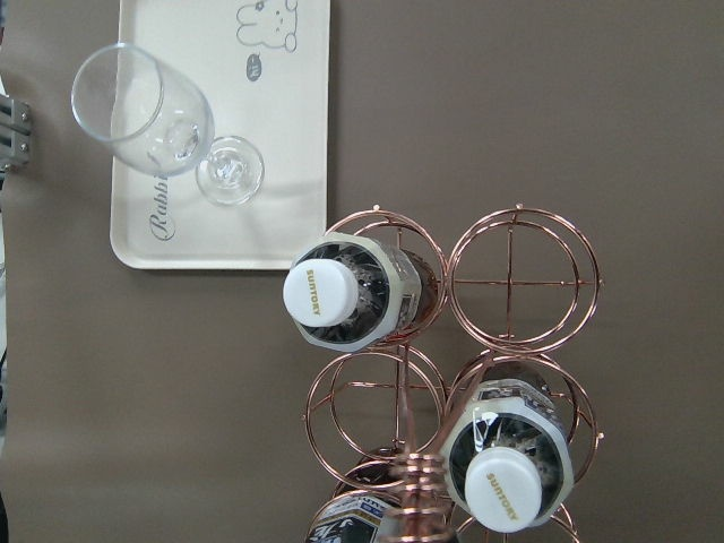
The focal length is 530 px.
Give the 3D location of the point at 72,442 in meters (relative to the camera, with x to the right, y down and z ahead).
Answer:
(-0.293, 0.171, 0.532)

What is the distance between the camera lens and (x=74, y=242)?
0.540 metres

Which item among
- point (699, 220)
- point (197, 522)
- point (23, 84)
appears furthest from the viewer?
point (23, 84)

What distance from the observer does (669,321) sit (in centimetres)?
47.2

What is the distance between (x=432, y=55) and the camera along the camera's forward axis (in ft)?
1.666

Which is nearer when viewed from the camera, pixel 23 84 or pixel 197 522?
pixel 197 522

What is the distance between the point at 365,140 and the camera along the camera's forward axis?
1.679 feet

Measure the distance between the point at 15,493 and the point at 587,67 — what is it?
705mm

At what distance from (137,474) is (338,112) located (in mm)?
410

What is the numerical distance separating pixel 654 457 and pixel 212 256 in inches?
17.75

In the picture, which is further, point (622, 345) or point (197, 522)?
point (197, 522)

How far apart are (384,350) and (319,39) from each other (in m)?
0.310

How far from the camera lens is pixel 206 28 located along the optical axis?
53.4 cm

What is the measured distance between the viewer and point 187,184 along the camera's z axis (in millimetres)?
528

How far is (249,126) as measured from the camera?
52.4 cm

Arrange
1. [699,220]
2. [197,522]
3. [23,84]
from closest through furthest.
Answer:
[699,220], [197,522], [23,84]

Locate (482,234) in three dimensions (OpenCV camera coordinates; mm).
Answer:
(113, -37, 495)

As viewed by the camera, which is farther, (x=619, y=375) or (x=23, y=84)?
(x=23, y=84)

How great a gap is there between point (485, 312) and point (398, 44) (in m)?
0.273

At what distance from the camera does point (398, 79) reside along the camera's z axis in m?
0.511

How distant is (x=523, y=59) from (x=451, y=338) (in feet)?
0.894

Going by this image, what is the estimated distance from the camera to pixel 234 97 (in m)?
0.527

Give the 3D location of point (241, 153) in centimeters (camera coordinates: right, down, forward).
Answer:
(-12.0, -12.1, 52.3)
